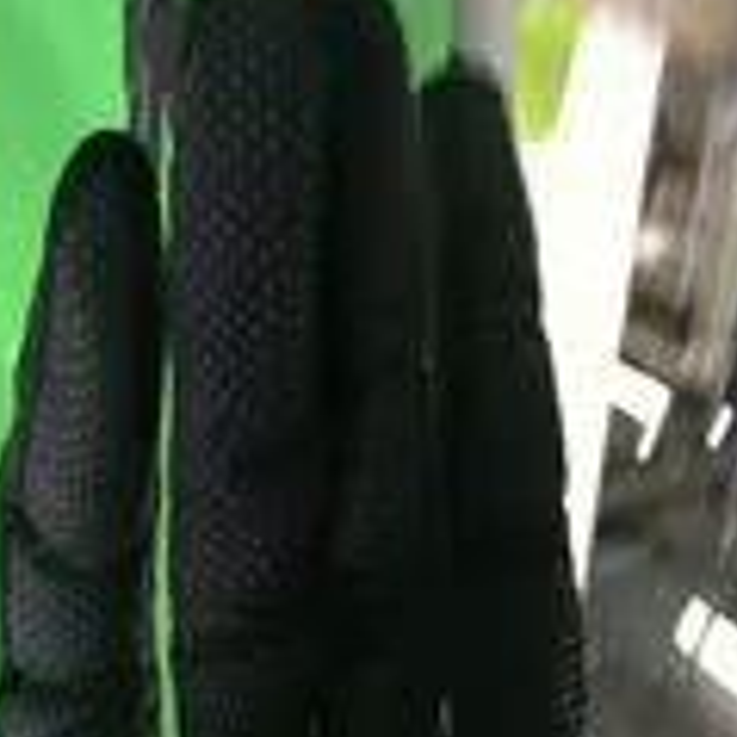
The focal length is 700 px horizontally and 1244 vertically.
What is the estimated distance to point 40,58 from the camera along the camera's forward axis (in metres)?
1.034

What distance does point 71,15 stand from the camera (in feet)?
3.456

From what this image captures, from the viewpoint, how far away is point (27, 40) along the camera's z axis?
102.0 cm

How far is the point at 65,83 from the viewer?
1.061m
